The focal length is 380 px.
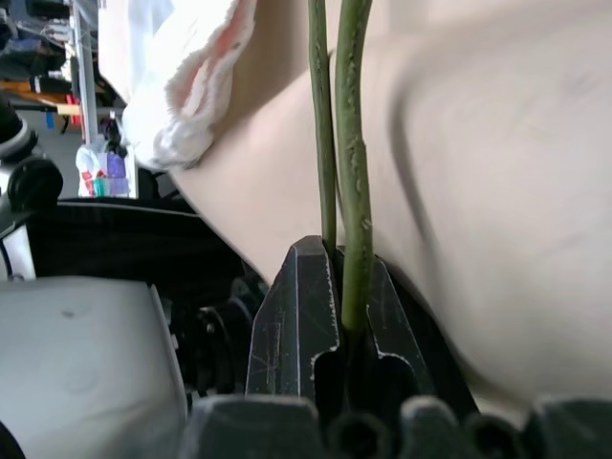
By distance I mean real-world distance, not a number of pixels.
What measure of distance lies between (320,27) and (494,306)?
2.62 inches

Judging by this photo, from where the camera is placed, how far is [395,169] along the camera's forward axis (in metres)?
0.08

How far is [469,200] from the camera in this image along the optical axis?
71mm

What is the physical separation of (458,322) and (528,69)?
4.7cm

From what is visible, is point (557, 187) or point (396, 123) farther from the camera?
point (396, 123)

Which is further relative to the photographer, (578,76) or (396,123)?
(396,123)

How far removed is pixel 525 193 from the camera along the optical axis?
0.06m

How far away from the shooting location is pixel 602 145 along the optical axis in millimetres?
56

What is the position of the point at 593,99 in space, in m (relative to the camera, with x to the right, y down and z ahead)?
(0.044, -0.019, 0.057)

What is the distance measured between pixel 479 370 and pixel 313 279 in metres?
0.04

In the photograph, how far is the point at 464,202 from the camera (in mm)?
71

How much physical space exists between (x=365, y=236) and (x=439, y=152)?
0.03 metres

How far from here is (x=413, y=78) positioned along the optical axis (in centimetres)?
7.9

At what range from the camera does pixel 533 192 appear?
0.206 feet

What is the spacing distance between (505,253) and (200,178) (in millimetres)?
169

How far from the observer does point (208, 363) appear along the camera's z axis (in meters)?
0.28

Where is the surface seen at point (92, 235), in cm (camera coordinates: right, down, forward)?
(-42.9, 2.1, 77.3)

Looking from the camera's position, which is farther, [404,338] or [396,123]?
[396,123]

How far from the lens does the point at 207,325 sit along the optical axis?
0.975ft

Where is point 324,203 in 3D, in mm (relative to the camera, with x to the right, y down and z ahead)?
(5, -5, 85)
